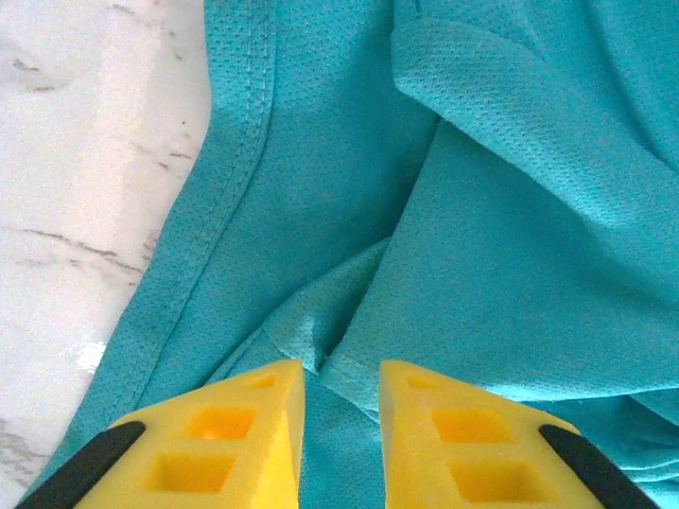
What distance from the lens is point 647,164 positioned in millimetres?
101

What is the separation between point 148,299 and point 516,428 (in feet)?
0.295

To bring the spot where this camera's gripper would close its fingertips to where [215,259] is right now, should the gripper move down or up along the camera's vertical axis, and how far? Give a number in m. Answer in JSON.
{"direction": "up", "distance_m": 0.028}

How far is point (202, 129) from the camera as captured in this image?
101 millimetres

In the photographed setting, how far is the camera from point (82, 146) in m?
0.096

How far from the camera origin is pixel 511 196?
108 mm

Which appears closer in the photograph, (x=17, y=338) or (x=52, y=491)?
(x=52, y=491)

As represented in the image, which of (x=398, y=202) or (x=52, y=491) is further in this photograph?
(x=398, y=202)

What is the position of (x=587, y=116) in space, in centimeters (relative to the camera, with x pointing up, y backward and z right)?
(3.2, -9.7, 5.8)

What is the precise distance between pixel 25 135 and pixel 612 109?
0.145m

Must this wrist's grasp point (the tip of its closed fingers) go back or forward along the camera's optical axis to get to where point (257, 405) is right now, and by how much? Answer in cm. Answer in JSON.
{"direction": "back", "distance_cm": 2.4}

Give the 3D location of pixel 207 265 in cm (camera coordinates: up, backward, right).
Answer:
(-0.3, -10.7, -3.4)

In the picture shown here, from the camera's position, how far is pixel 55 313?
4.11 inches

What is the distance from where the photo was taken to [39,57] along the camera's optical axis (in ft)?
0.295

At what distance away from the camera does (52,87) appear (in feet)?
0.301

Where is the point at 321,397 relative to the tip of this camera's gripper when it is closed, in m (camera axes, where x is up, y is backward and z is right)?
(-0.011, -0.020, -0.005)

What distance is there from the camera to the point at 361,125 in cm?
10.2

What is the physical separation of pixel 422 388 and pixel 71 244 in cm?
8.9

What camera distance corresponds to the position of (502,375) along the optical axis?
0.349ft

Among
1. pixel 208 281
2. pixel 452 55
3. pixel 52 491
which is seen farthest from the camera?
pixel 208 281

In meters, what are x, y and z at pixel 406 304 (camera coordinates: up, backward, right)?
(-0.013, -0.104, 0.017)

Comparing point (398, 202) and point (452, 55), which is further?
point (398, 202)

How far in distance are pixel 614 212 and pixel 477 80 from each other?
4.9 cm

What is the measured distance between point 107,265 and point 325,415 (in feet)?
0.230

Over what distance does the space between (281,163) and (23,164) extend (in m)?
0.059

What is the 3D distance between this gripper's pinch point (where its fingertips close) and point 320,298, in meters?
0.021

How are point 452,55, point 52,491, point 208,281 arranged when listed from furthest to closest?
point 208,281 → point 452,55 → point 52,491
